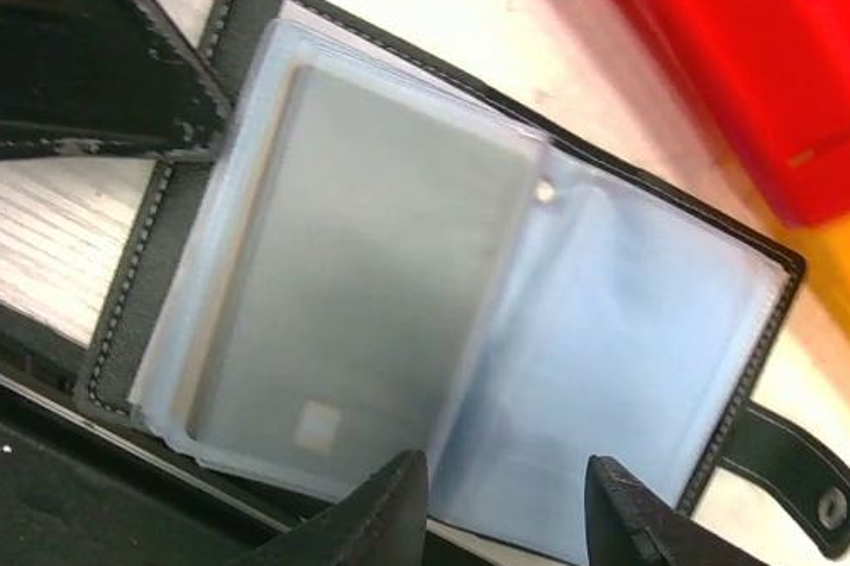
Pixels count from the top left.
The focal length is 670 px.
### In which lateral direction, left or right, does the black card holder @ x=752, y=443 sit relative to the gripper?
Right.

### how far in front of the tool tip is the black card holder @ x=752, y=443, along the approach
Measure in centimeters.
3 centimeters.

